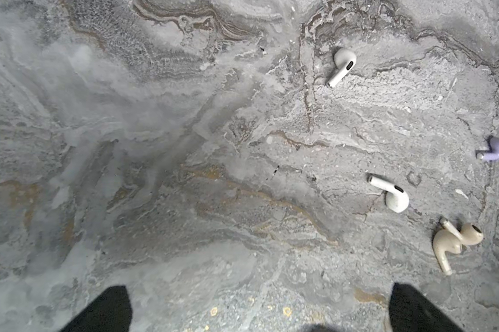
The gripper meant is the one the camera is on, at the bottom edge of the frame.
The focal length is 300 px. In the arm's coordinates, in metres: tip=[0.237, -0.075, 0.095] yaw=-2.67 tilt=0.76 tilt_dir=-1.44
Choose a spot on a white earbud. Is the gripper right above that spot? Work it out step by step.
White earbud: pixel (397, 200)
Going straight down, the gripper lands at: (213, 263)
Error right in the image ≈ 0.131 m
Error up in the image ≈ 0.034 m
Image right, in the arm's axes = (cos(yaw), sin(yaw)) = (cos(-2.67), sin(-2.67)) = (-0.891, -0.454)
Image up, in the arm's axes = (-sin(yaw), cos(yaw)) = (0.454, -0.891)
Move = error right · image right + error up · image up = 0.131 · (-0.891, -0.454) + 0.034 · (0.454, -0.891) = (-0.101, -0.090) m
Goal = tip + move = (0.237, -0.075) + (-0.101, -0.090) = (0.136, -0.165) m
Length of the move = √((-0.101)² + (-0.090)²) = 0.135 m
Lined up (within 0.02 m)? 0.135 ≥ 0.02, so no
